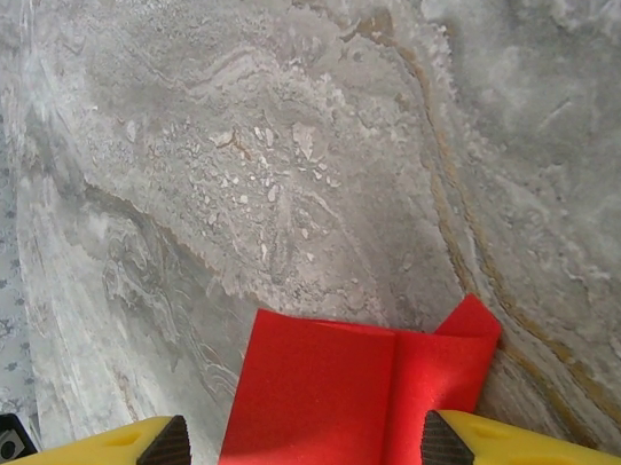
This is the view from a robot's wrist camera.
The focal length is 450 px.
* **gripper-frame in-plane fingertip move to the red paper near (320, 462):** right 0.2 in and down 1.5 in
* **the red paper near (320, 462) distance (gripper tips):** 1.8 in
